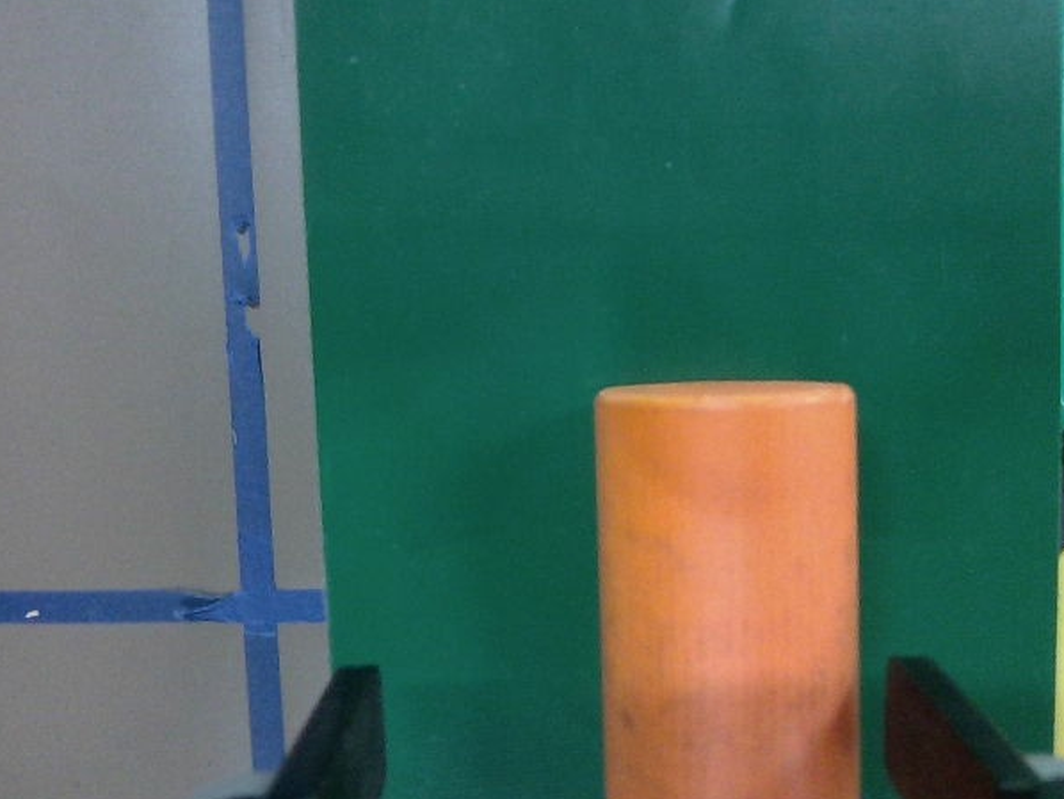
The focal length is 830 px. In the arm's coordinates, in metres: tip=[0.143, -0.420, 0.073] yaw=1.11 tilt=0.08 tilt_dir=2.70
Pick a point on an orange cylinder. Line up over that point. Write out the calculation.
Orange cylinder: at (728, 479)
Going straight down, the gripper lands at: (628, 680)
Gap right in the picture ≈ 0.016 m
Gap up in the picture ≈ 0.042 m
Picture right, in the arm's axes = (cos(yaw), sin(yaw)) = (cos(1.11), sin(1.11)) = (0.445, 0.896)
Picture up, in the arm's axes = (-sin(yaw), cos(yaw)) = (-0.896, 0.445)
Move = gap right × picture right + gap up × picture up = 0.016 × (0.445, 0.896) + 0.042 × (-0.896, 0.445) = (-0.031, 0.033) m
Target = tip + move = (0.143, -0.420) + (-0.031, 0.033) = (0.112, -0.387) m
Distance to move = √((-0.031)² + 0.033²) = 0.045 m
Already lined up (within 0.02 m)? 0.045 ≥ 0.02, so no
